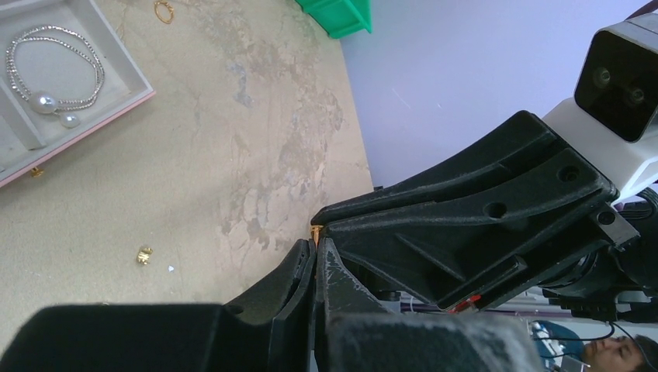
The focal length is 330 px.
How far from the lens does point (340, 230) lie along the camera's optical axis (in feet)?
0.49

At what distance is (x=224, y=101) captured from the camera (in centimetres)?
40.4

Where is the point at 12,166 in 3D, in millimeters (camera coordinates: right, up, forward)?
(-215, 15, 221)

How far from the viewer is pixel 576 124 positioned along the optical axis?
16.4cm

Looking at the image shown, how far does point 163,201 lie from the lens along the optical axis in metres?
0.32

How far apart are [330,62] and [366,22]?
102 mm

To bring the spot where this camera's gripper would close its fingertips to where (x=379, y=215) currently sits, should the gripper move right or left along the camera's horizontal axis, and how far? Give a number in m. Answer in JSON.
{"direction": "right", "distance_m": 0.028}

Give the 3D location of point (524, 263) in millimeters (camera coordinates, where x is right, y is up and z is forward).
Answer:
(94, -36, 163)

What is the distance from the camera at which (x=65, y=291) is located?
246 mm

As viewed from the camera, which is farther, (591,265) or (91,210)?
(91,210)

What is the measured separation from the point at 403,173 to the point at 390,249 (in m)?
0.62

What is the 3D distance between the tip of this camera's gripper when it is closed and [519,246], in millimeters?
94

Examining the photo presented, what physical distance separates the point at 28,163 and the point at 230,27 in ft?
0.97

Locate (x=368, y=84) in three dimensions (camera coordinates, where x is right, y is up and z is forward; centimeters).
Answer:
(7.7, 23.1, 73.9)

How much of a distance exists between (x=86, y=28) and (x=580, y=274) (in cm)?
39.9

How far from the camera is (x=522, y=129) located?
0.16 m

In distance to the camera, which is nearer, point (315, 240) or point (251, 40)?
point (315, 240)

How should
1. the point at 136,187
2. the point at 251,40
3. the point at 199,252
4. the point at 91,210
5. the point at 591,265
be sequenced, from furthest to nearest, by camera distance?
1. the point at 251,40
2. the point at 199,252
3. the point at 136,187
4. the point at 91,210
5. the point at 591,265

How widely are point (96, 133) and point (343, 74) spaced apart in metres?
0.52

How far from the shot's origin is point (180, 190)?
0.34 metres

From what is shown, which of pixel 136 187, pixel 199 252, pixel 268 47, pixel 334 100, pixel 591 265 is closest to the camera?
pixel 591 265

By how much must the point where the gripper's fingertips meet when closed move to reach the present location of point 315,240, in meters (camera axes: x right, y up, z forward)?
(-0.001, 0.002, 0.004)

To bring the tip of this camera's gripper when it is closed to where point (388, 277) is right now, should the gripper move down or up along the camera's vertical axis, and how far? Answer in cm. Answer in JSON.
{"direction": "down", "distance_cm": 2.0}

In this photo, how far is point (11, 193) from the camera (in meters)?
0.23

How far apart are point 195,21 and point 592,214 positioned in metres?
0.41

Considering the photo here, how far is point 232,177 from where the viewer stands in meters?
0.40
